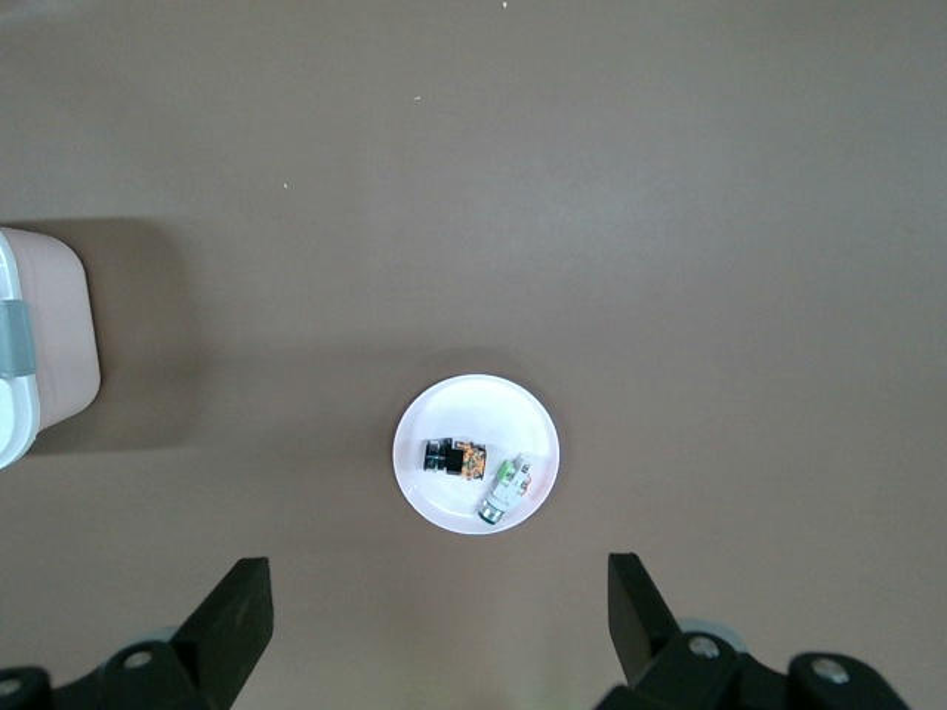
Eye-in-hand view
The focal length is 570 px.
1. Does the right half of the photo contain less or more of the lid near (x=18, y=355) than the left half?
Less.
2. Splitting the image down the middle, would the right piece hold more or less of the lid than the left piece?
Less.
